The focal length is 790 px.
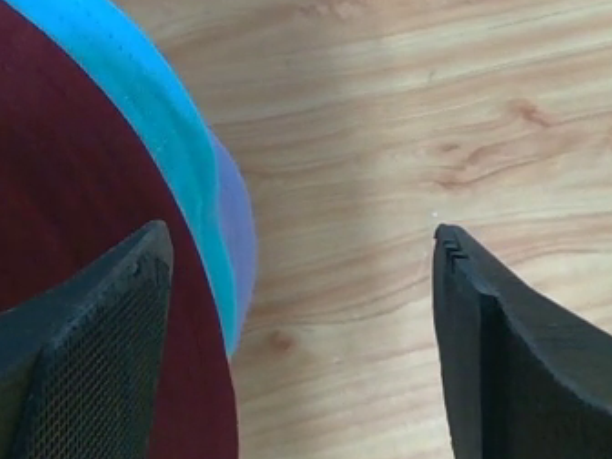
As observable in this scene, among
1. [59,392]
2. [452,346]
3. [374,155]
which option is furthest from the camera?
[374,155]

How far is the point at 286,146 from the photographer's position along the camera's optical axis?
0.331 meters

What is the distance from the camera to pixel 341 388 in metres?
0.332

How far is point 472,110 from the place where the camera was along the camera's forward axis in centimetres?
32.6

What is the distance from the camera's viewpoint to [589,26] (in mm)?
322

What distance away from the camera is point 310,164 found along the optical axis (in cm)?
33.1

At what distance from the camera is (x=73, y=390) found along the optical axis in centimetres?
9.7

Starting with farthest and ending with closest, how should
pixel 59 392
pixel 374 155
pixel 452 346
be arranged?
pixel 374 155
pixel 452 346
pixel 59 392

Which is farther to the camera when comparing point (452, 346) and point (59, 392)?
point (452, 346)

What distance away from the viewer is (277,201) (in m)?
0.332

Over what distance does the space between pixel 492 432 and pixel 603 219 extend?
249 millimetres

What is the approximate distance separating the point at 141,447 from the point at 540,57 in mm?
255

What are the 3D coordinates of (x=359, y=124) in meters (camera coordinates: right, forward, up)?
(0.023, 0.329, 0.045)

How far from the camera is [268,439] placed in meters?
0.334

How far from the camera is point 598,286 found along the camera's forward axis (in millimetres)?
324

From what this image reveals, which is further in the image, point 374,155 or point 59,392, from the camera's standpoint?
point 374,155

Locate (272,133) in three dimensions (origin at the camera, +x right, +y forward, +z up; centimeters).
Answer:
(-1.4, 33.2, 4.1)

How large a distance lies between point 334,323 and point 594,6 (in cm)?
17.4

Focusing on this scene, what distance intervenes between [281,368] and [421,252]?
75 millimetres

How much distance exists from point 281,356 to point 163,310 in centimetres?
19.5

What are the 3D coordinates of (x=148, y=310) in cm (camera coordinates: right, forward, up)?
(-2.6, 13.2, -1.3)

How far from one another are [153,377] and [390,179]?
0.206 meters
